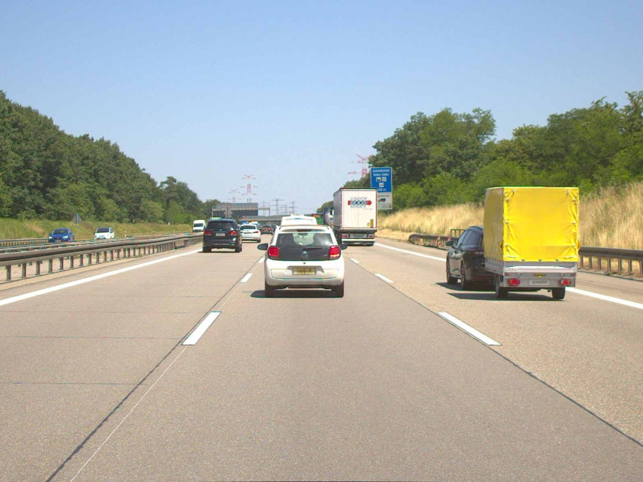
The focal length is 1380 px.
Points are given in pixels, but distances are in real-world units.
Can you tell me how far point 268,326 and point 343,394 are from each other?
26.5 feet

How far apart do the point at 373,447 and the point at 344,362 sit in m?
5.67

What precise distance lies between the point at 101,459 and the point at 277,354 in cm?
706

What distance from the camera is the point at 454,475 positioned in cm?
850

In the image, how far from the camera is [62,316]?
21810 mm

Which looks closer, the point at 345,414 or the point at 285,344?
the point at 345,414

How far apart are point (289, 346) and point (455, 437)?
23.6ft

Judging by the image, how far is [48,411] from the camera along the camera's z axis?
36.4ft

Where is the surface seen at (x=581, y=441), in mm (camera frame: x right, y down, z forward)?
(1847, 1412, 9795)

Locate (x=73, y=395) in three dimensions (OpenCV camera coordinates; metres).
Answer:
(-2.18, 1.35, 12.09)

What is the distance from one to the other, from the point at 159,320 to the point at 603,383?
946 centimetres

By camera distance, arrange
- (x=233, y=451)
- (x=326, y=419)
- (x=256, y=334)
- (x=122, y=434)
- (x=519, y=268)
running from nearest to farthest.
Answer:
(x=233, y=451), (x=122, y=434), (x=326, y=419), (x=256, y=334), (x=519, y=268)

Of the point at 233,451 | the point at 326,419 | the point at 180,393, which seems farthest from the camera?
the point at 180,393

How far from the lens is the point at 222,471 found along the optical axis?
850 centimetres

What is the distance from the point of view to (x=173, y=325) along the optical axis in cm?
2025

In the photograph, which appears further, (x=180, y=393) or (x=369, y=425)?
(x=180, y=393)

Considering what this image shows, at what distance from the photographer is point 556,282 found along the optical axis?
25.7 m

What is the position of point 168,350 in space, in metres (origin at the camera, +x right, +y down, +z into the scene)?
(-1.83, 1.30, 16.45)

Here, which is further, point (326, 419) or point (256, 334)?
point (256, 334)

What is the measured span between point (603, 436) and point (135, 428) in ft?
11.3

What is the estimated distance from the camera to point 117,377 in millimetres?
13644

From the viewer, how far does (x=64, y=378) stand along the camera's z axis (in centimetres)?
1333

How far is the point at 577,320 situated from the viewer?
21.9 metres
